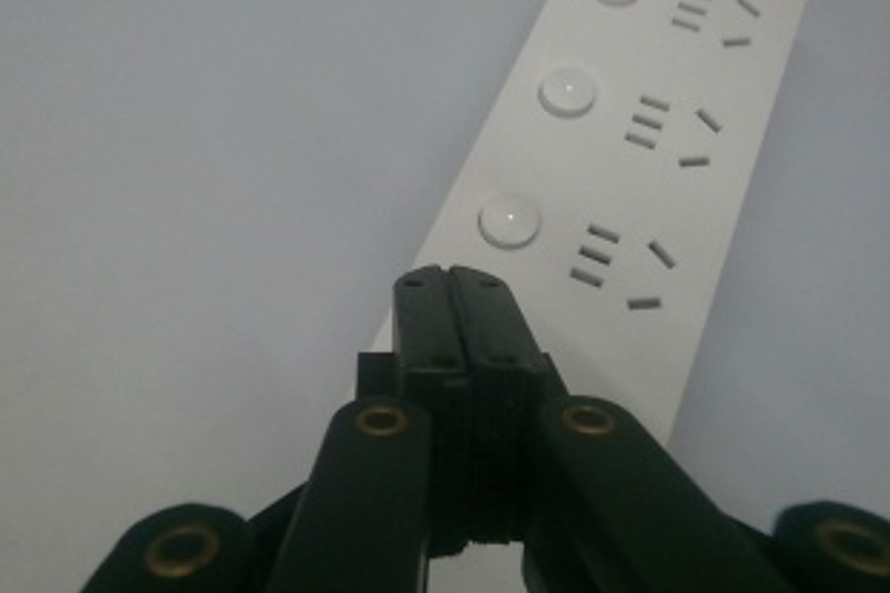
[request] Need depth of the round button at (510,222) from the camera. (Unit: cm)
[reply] About 15.3 centimeters
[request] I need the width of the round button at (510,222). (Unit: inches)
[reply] About 0.6 inches
